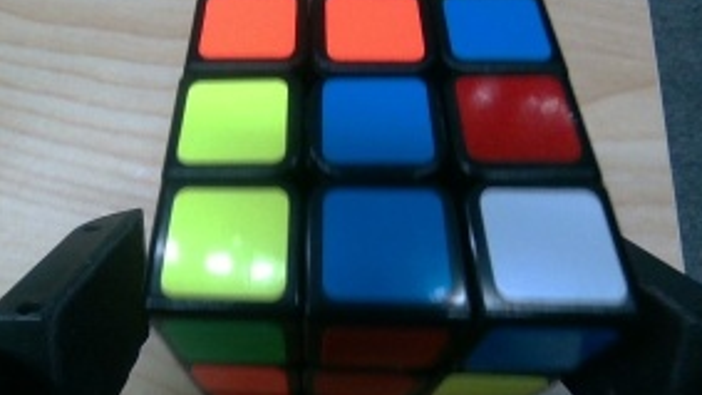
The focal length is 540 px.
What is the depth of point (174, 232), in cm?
6.0
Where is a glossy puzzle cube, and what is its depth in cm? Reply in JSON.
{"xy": [390, 276], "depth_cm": 5.7}
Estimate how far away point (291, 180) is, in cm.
6.2
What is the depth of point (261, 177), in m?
0.06
